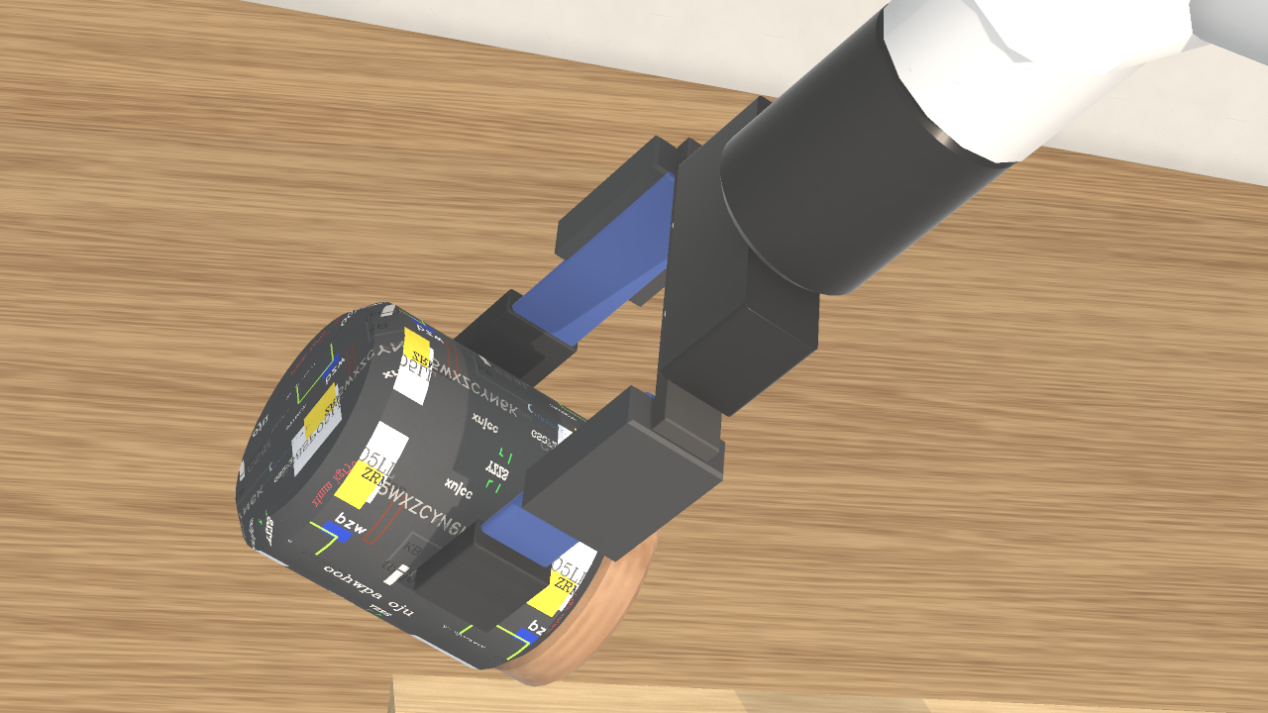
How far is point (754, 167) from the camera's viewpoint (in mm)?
749

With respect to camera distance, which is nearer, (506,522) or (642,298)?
(506,522)

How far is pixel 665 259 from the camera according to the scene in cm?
84.5

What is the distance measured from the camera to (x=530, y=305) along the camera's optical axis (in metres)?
0.861

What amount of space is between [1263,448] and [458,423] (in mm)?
2681

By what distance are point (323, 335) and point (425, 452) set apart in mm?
65

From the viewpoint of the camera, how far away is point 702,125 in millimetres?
3881

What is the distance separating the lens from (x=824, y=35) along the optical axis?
3.932m

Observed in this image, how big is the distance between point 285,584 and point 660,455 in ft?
7.113

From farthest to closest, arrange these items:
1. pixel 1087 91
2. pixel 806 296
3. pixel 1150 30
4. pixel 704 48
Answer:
pixel 704 48, pixel 806 296, pixel 1087 91, pixel 1150 30

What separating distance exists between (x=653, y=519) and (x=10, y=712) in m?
1.991

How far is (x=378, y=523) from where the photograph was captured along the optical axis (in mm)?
815

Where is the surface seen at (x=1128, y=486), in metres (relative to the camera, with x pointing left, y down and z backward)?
(-0.546, 0.144, -3.276)

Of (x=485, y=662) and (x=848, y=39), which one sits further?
(x=485, y=662)

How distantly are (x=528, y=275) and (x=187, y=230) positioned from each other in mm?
399

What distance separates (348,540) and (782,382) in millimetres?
2550

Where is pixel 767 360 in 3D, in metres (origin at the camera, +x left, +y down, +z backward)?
(-0.034, 0.001, -0.754)

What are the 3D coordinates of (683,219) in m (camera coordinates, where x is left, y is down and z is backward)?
(-0.013, -0.037, -0.797)

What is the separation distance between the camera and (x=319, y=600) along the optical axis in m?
2.878

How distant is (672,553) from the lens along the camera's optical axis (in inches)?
119.53

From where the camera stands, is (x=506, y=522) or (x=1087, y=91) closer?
(x=1087, y=91)

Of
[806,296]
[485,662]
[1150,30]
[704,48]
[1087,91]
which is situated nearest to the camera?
[1150,30]

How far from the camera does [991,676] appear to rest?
9.630 feet
